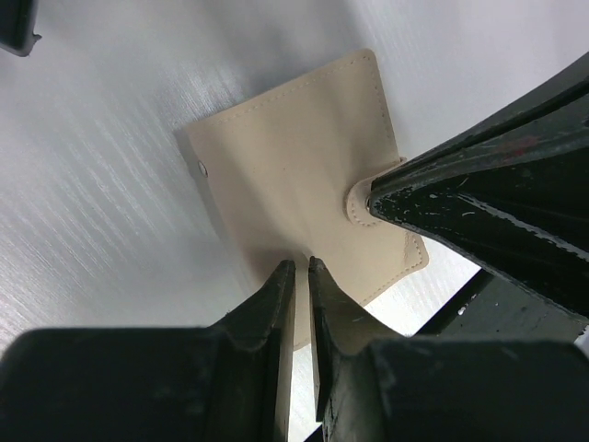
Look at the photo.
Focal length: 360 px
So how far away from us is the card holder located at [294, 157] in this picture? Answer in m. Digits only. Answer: 0.144
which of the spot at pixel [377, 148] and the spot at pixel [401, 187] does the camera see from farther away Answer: spot at pixel [377, 148]
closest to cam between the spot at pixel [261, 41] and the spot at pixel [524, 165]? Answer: spot at pixel [524, 165]
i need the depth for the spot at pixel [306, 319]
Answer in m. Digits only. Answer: 0.164
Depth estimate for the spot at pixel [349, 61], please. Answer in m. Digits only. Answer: 0.147
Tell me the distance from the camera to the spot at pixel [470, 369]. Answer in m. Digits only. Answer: 0.031
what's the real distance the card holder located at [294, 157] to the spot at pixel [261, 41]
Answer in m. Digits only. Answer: 0.046
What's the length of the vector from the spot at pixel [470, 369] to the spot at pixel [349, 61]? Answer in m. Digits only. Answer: 0.140
